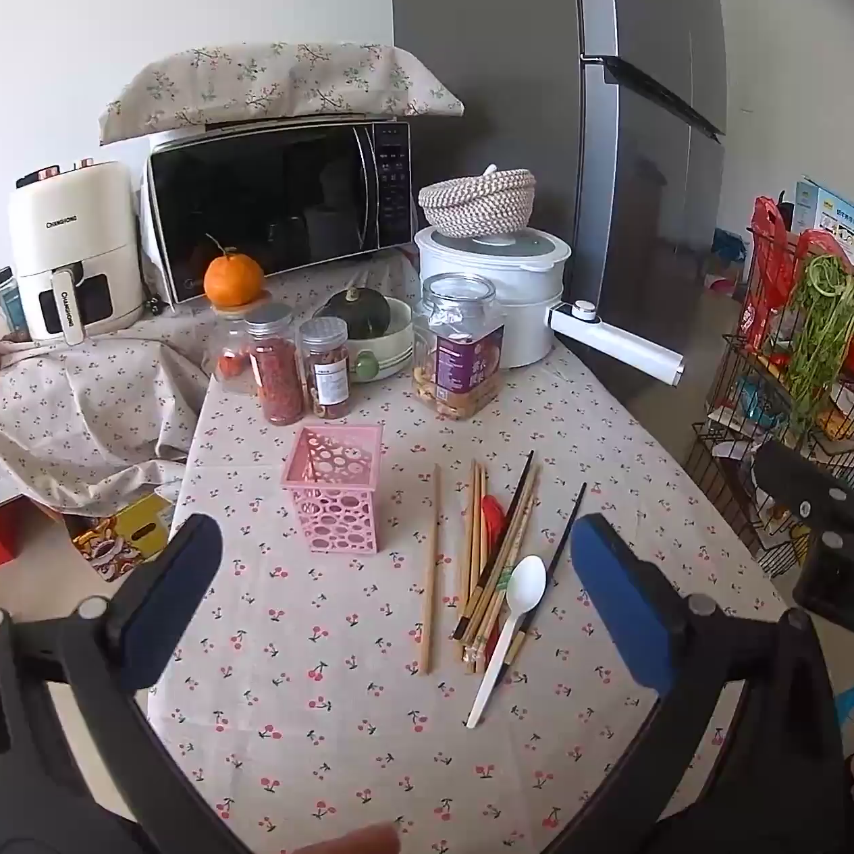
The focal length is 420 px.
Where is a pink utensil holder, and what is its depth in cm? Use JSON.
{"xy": [333, 488], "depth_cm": 31.2}
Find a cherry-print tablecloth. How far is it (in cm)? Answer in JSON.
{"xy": [345, 719], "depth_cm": 23.8}
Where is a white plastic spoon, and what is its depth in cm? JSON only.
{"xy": [525, 587], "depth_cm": 31.6}
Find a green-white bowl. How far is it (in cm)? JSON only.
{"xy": [376, 355], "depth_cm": 55.2}
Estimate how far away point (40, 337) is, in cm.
50.2
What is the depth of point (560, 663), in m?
0.264
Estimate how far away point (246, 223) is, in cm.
57.5
